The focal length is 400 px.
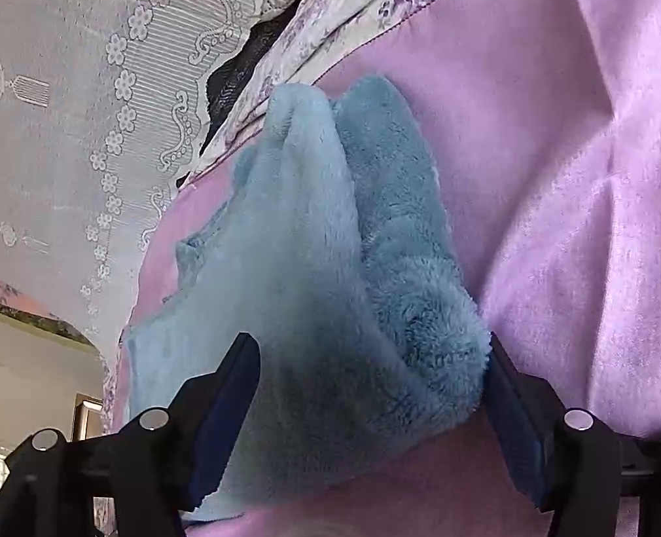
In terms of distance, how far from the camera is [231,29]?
45.5cm

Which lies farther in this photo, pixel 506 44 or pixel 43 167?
pixel 43 167

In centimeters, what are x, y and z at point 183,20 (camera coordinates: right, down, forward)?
(-20.7, -32.5, 44.2)

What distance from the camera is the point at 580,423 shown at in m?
0.067

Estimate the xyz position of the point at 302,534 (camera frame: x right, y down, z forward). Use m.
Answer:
(-0.016, 0.120, 0.154)

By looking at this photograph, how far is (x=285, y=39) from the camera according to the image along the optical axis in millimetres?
337

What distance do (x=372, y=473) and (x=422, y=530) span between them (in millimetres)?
31

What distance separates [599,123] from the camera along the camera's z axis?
0.288 ft

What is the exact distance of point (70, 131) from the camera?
56.8cm

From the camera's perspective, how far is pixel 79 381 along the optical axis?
5.002 feet

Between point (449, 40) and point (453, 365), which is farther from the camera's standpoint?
point (449, 40)

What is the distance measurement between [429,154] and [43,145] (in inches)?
29.15

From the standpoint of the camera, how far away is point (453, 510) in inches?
4.01

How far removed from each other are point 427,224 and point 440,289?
0.084 feet

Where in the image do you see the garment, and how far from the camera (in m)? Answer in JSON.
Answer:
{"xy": [339, 250], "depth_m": 0.123}

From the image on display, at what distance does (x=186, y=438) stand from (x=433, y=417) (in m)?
0.060

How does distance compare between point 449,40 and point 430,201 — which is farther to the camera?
point 449,40

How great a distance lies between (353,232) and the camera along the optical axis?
0.126m
